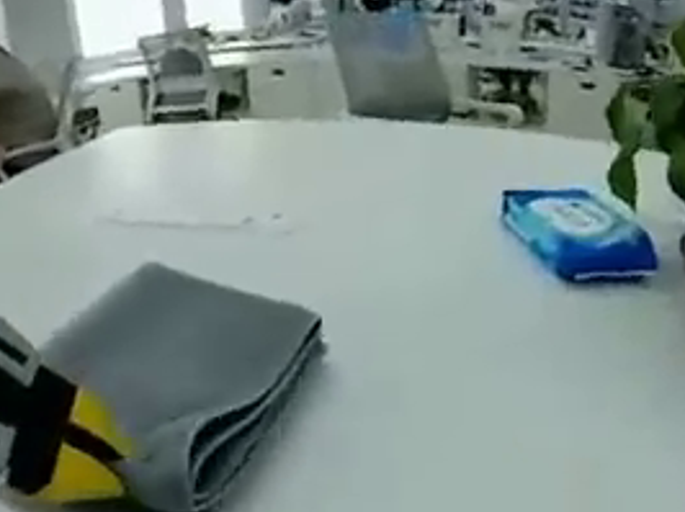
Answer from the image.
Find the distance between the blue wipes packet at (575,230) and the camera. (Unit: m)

About 0.489 meters.

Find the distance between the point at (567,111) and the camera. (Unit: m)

About 2.479 meters.

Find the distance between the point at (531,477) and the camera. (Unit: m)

About 0.265 meters.

